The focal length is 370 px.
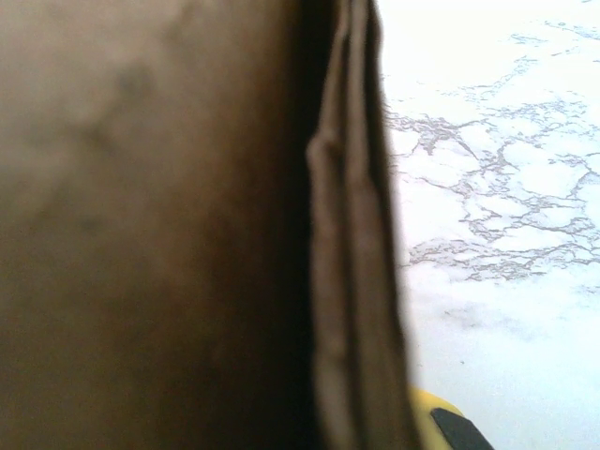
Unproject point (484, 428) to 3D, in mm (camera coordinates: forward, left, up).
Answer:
(152, -76, -83)

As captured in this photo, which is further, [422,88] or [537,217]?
[422,88]

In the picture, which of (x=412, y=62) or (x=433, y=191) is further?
(x=412, y=62)

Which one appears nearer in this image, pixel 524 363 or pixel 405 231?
pixel 524 363

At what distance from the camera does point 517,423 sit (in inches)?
6.00

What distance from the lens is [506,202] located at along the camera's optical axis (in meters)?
0.204

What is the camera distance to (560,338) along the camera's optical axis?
168 millimetres

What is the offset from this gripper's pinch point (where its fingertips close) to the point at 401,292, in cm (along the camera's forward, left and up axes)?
(8.8, -4.9, 0.5)

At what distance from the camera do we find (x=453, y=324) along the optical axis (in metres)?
0.173

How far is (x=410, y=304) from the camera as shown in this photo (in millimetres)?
178

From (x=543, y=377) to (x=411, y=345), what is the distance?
5.8 cm

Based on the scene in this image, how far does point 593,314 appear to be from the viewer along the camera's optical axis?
174 millimetres

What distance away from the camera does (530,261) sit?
187 mm

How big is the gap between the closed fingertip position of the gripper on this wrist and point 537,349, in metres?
0.132

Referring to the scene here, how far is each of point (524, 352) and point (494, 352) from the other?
14mm

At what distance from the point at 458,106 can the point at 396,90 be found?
4.2 centimetres

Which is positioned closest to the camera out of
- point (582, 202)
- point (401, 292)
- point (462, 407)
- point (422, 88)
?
point (462, 407)

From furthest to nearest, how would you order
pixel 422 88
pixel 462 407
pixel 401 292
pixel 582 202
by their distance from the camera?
pixel 422 88, pixel 582 202, pixel 401 292, pixel 462 407

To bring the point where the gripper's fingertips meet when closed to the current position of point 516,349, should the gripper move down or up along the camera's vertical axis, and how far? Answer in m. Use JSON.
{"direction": "down", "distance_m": 0.019}

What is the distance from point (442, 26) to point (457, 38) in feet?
0.057

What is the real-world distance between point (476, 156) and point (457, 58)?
9.0cm

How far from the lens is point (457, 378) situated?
161 mm

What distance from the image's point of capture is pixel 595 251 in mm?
189

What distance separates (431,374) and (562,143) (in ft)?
0.548

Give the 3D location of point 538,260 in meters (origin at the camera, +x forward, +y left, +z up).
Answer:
(0.187, -0.122, -0.016)

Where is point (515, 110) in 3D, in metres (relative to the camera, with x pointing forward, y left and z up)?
(0.238, -0.140, 0.077)
